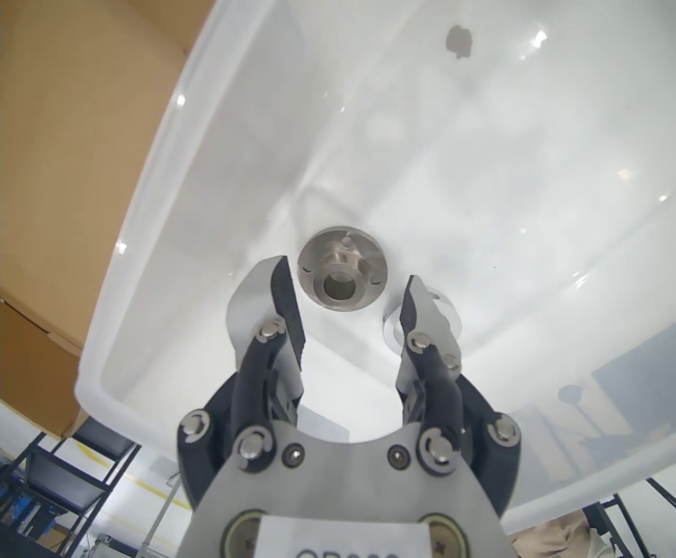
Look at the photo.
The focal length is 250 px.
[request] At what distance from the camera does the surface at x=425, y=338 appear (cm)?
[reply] 9.3 centimetres.
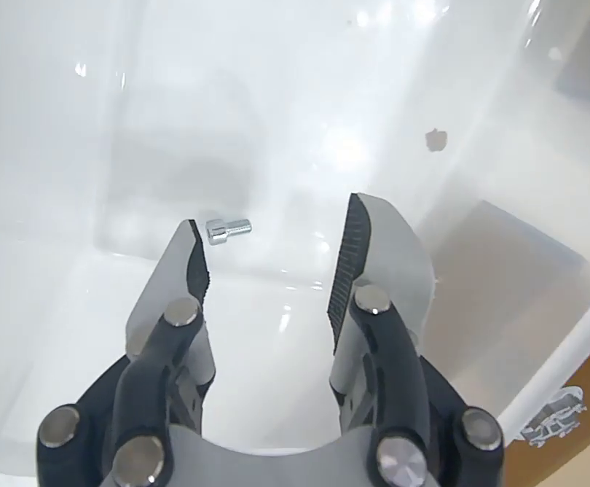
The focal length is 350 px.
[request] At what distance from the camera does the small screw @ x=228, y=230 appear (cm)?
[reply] 17.8 centimetres.
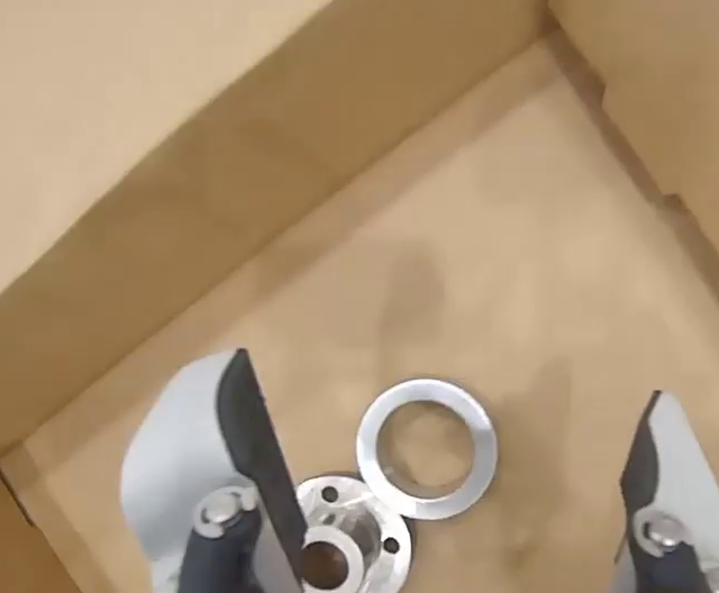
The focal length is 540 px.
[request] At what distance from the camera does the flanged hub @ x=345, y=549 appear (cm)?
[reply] 18.4 centimetres.
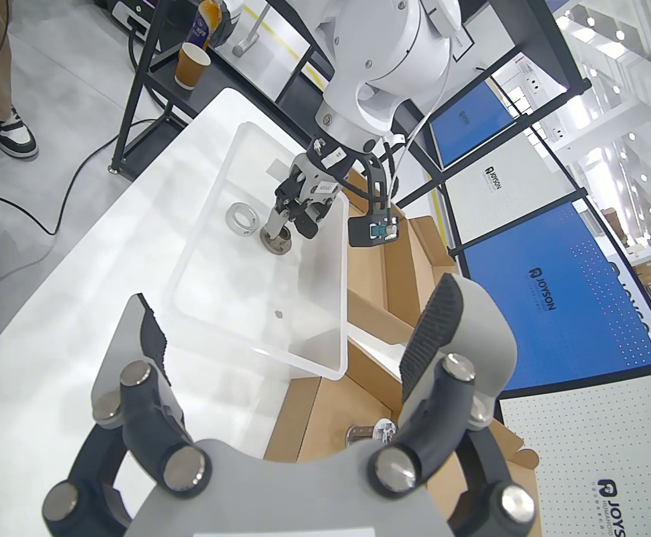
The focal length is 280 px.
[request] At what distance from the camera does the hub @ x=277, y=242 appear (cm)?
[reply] 41.4 centimetres.
